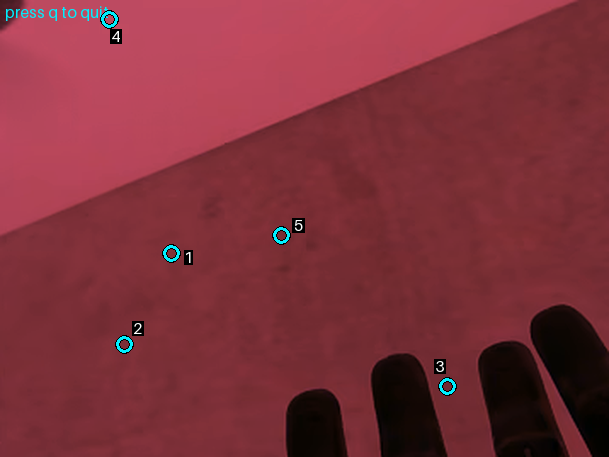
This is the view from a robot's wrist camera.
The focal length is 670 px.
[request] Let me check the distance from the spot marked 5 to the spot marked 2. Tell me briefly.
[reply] approx 9.6 inches
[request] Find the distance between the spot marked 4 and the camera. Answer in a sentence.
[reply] I'd say 21.1 inches.
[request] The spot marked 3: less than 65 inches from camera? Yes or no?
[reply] yes
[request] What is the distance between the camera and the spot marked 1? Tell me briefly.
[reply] Somewhere near 32.3 inches.
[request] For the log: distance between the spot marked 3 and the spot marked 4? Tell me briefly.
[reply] approx 18.1 inches
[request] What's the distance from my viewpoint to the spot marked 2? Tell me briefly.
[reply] Maybe 32.7 inches.
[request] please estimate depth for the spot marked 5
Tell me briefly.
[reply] Around 30.0 inches.
